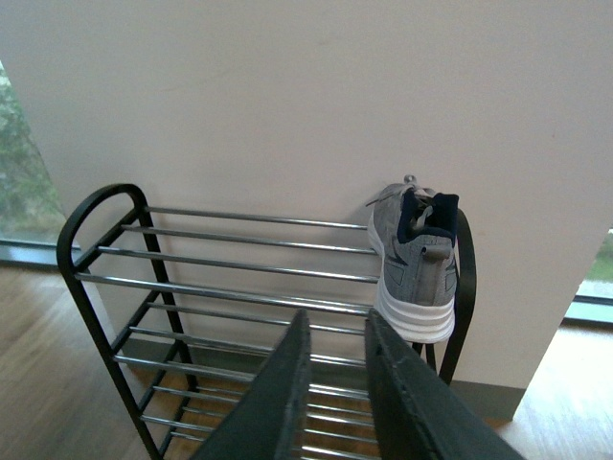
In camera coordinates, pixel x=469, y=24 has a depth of 42.8 centimetres.
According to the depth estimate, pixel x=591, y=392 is 92.7 centimetres from the camera.
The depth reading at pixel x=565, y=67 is 43.9 centimetres.
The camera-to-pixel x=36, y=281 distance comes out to 138.5 centimetres.
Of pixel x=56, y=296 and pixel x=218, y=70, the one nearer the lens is pixel x=218, y=70.
